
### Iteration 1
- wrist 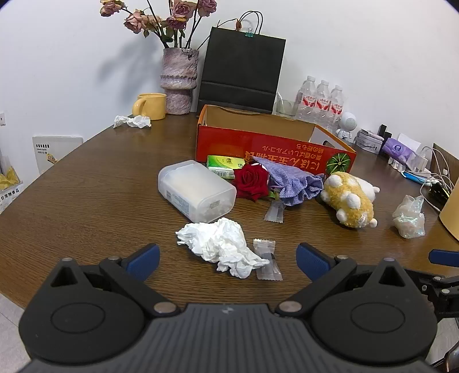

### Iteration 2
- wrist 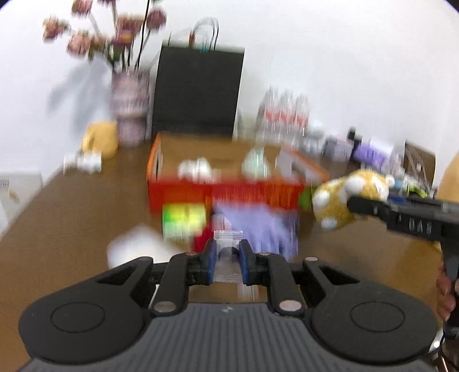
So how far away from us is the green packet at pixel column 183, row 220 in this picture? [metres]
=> 0.300 m.
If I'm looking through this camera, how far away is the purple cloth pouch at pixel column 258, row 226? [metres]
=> 0.282 m.
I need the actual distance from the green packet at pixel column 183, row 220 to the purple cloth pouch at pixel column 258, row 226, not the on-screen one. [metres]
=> 0.106 m.
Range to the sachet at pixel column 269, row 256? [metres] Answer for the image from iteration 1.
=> 0.211 m.
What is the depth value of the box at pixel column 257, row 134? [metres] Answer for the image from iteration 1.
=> 0.368 m.
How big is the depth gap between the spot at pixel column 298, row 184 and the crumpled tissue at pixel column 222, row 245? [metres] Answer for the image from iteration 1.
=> 0.078 m.
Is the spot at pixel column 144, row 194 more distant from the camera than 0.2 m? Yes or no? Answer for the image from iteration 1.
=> Yes.
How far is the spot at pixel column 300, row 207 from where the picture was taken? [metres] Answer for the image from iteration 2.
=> 0.395 m.
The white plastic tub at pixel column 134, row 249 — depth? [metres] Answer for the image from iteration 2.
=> 0.211 m.
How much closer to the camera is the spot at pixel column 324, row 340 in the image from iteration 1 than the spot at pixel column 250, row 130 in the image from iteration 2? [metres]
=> 0.712 m.
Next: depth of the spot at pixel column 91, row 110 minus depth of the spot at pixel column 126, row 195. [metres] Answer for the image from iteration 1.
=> 0.507 m.
